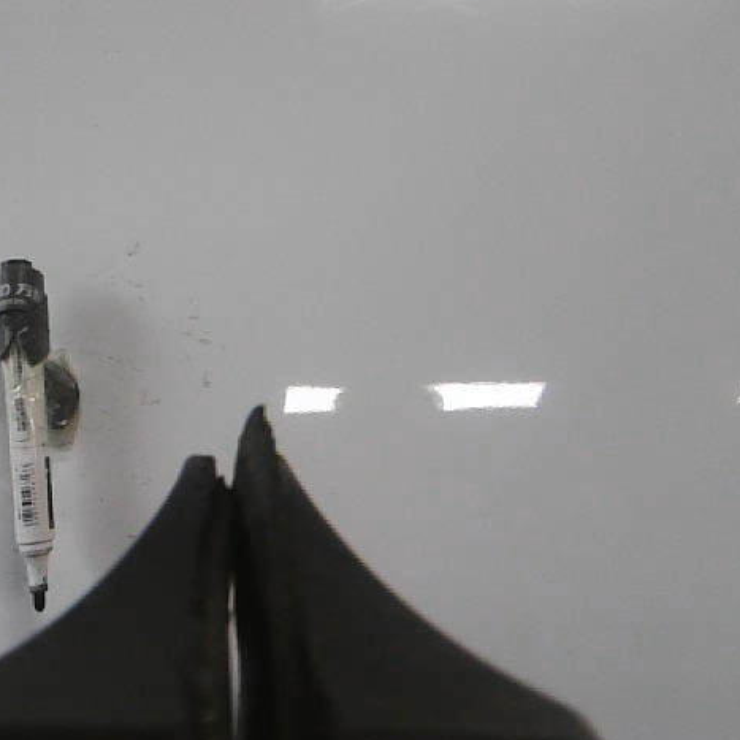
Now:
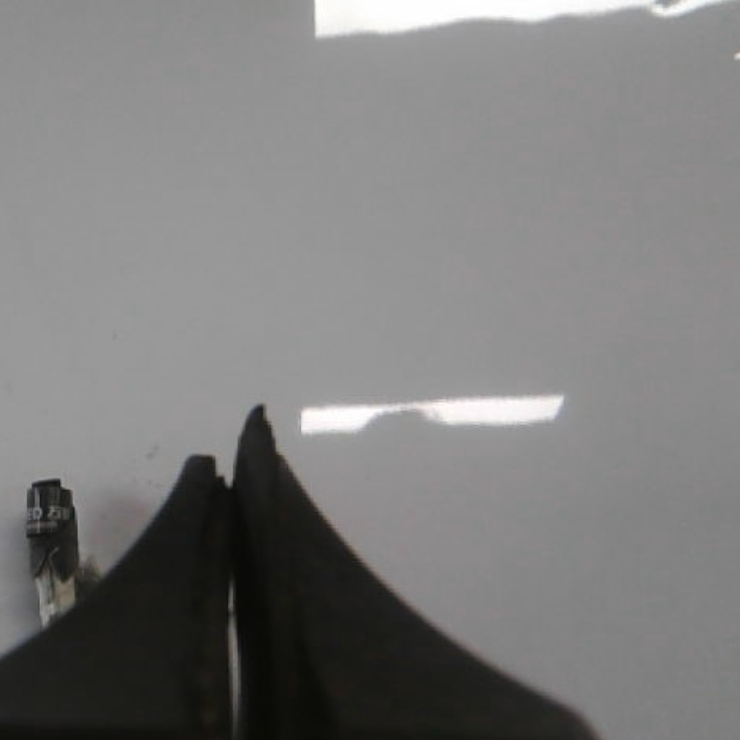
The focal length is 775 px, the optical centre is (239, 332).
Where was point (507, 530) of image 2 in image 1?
[511, 341]
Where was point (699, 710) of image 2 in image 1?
[711, 534]
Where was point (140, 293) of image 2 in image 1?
[125, 83]
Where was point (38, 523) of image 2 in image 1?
[6, 300]
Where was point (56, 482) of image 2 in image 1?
[26, 262]
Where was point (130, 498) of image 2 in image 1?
[108, 297]
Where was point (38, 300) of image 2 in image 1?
[14, 84]
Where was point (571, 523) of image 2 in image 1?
[579, 337]
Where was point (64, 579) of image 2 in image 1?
[32, 363]
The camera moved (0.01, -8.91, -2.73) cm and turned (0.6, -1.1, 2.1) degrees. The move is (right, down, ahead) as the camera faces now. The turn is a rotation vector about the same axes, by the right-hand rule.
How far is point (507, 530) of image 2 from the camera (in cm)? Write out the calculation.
In image 1: (511, 341)
Lens distortion: small
Corrected for the turn = (511, 341) rotated by (-0.6, 1.1, -2.1) degrees = (528, 339)
Shift in y = 339 - 530 = -191 px
Pixels from centre = 339 - 332 = 7 px
Depth = (focal length * move down - pixels from centre * move ahead) / shift = (775 * (-8.91) - 7 * (-2.73)) / (-191) = (-6905.25 - (-19.11)) / (-191) = -6886.14 / (-191) = 36.1 cm
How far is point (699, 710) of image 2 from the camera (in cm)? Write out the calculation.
In image 1: (711, 534)
Lens distortion: small
Corrected for the turn = (711, 534) rotated by (-0.6, 1.1, -2.1) degrees = (740, 527)
Shift in y = 527 - 710 = -183 px
Pixels from centre = 527 - 332 = 195 px
Depth = (focal length * move down - pixels from centre * move ahead) / shift = (775 * (-8.91) - 195 * (-2.73)) / (-183) = (-6905.25 - (-532.35)) / (-183) = -6372.9 / (-183) = 34.8 cm
